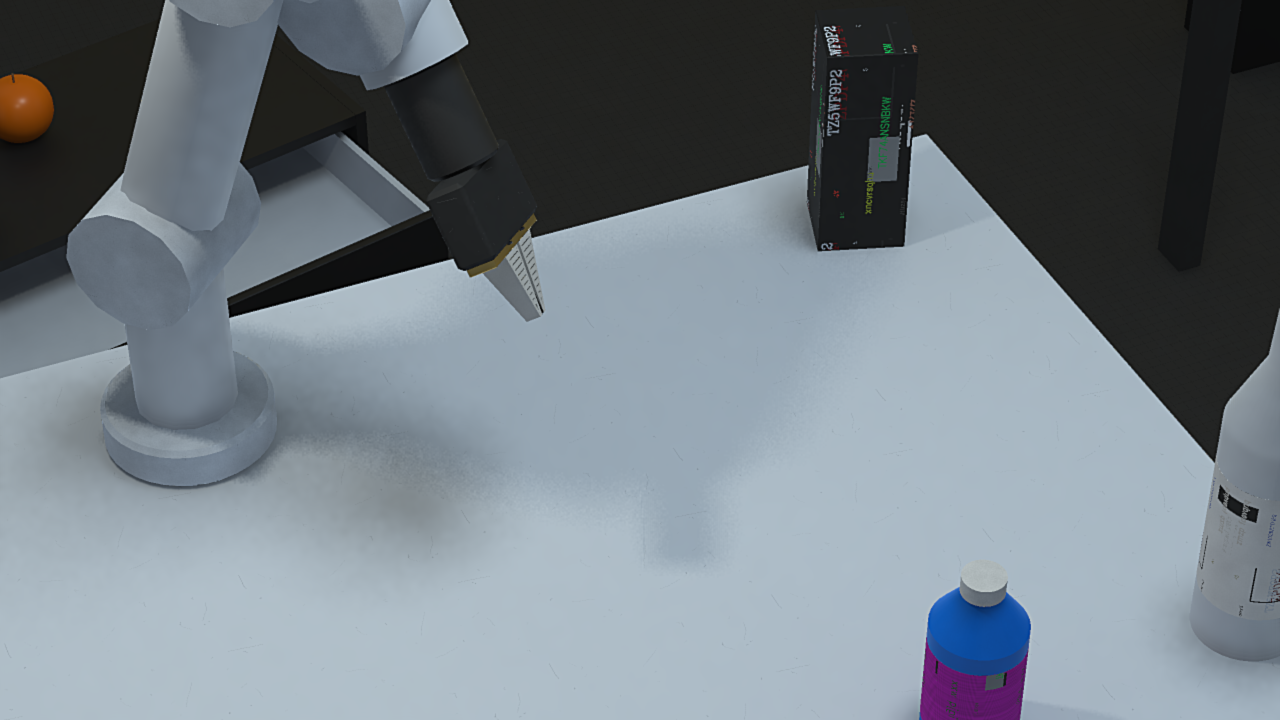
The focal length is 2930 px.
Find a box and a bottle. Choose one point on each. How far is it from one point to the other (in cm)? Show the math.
Box: at (861, 127), depth ≈ 229.0 cm
Bottle: at (976, 650), depth ≈ 188.0 cm
Gap across the image ≈ 37.1 cm
Depth gap = 229.0 - 188.0 = 41.0 cm
Total distance = √(gap across the image² + depth gap²) = √(37.1² + 41.0²) = 55.3 cm
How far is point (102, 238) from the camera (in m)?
2.026
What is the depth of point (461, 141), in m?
1.937
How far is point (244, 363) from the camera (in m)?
2.205
